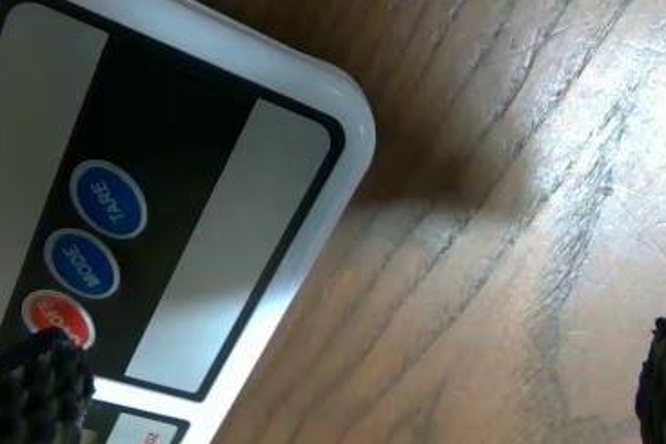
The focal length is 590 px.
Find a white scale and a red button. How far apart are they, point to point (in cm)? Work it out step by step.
White scale: pixel (77, 160), depth: about 9.4 cm
Red button: pixel (51, 308), depth: about 10.6 cm
Difference in the image plane: about 2.9 cm
Depth difference = 10.6 - 9.4 = 1.2 cm
Distance = sqrt(difference in the image plane^2 + depth difference^2) = sqrt(2.9^2 + 1.2^2) = 3.1 cm
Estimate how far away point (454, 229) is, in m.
0.127
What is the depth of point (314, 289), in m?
0.131
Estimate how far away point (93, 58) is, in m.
0.088
